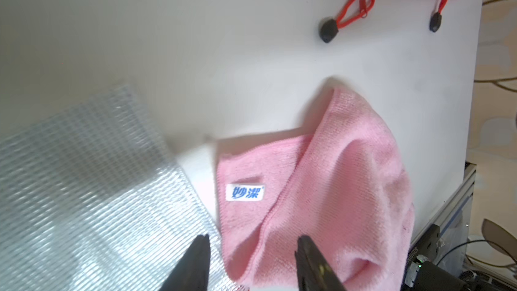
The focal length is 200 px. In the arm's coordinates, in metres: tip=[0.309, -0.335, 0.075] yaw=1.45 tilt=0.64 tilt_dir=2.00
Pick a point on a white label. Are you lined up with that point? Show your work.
White label: pixel (245, 192)
Going straight down, the gripper lands at: (209, 195)
Offset right in the picture ≈ 0.025 m
Offset up in the picture ≈ -0.002 m
Picture right, in the arm's axes = (cos(yaw), sin(yaw)) = (cos(1.45), sin(1.45)) = (0.121, 0.993)
Picture up, in the arm's axes = (-sin(yaw), cos(yaw)) = (-0.993, 0.121)
Move = offset right × picture right + offset up × picture up = 0.025 × (0.121, 0.993) + (-0.002) × (-0.993, 0.121) = (0.005, 0.025) m
Target = tip + move = (0.309, -0.335) + (0.005, 0.025) = (0.314, -0.310) m
Distance to move = √(0.005² + 0.025²) = 0.025 m
Lined up (within 0.02 m)? 0.025 ≥ 0.02, so no
